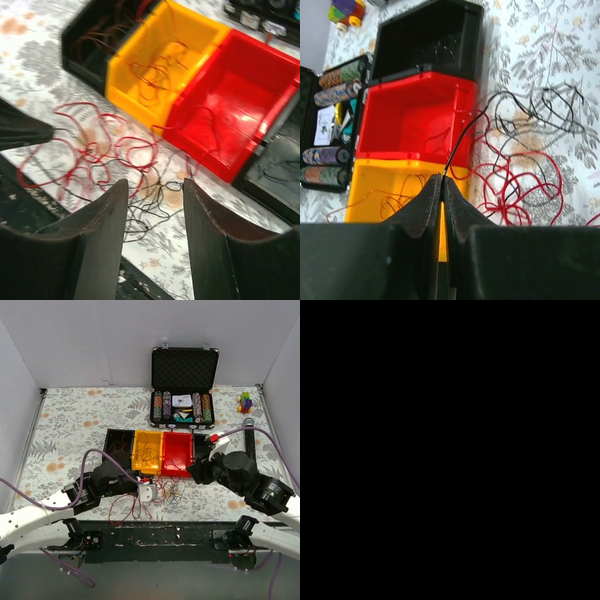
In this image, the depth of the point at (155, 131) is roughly 37.4 cm.
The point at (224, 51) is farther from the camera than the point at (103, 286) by 26.1 cm.
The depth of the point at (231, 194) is 35.5 cm.
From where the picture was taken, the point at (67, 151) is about 43.9 cm away.
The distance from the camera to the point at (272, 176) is 34.4 cm.
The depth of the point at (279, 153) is 35.1 cm.
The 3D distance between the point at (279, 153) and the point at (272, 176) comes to 3.6 cm.
